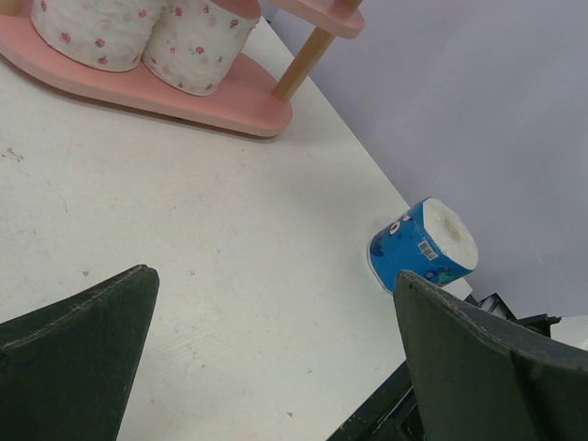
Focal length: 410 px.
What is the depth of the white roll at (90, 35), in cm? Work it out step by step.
True size ≈ 10.3 cm
Opposite edges: (41, 35), (148, 35)
Size in pixels = 148 − 41 = 107 px
Distance = focal length × true size ÷ size in pixels = 410 × 10.3 ÷ 107 = 39.5 cm
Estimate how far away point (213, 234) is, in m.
0.431
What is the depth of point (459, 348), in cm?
9.3
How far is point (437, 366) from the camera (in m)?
0.106
